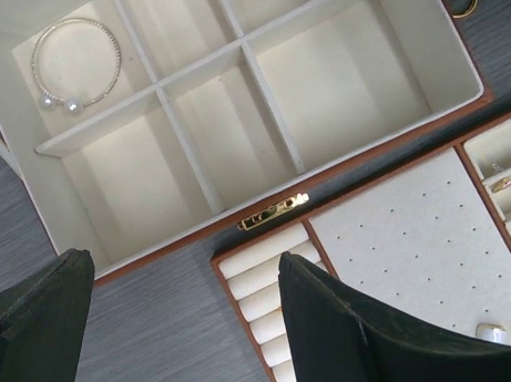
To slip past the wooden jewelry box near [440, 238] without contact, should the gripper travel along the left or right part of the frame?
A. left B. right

A

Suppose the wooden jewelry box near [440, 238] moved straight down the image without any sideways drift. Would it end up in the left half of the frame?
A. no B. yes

A

